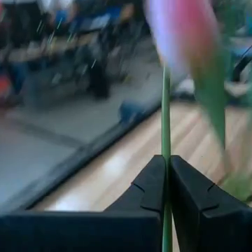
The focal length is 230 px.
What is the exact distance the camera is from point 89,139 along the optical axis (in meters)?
2.479

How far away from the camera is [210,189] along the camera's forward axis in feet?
0.226

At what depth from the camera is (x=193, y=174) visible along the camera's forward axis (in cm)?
8.0

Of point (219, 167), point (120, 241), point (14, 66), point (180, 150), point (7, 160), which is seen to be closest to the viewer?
point (120, 241)

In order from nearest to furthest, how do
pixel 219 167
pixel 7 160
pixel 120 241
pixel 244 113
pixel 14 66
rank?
pixel 120 241 < pixel 219 167 < pixel 244 113 < pixel 7 160 < pixel 14 66

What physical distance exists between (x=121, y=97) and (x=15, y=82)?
5.638 ft

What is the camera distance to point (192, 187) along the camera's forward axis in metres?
0.070

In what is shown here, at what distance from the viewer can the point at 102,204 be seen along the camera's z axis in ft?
1.270

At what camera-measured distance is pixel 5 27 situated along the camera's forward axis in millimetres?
3432

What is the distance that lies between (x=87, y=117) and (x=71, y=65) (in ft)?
4.511

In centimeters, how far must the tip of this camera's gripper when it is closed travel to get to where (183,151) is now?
38.3

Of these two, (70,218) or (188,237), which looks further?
(188,237)

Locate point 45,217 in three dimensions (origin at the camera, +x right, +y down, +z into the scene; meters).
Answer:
(-0.012, 0.014, 0.036)

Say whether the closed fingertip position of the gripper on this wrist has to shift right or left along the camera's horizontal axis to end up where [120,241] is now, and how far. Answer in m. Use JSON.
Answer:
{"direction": "left", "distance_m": 0.021}

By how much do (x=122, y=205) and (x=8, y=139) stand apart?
122.59 inches

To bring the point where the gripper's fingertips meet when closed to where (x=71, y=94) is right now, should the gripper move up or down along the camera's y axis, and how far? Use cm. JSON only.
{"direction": "up", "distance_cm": 55.0}

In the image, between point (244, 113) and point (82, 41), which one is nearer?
point (244, 113)

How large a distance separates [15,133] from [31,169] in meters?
0.993

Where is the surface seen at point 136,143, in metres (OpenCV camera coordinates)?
(0.027, 0.042, 0.539)

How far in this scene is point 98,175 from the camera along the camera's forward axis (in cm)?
46.1

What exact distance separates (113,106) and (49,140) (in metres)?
1.015

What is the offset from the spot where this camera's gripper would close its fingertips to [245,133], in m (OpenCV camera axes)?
(0.244, -0.004, 0.371)

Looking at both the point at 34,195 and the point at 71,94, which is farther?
the point at 71,94

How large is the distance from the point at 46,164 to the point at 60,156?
14.8 cm

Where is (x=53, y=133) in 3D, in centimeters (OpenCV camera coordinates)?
(-84.9, 8.8, 277.5)

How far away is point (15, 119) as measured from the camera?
339.2 centimetres

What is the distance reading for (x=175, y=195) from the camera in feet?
0.278
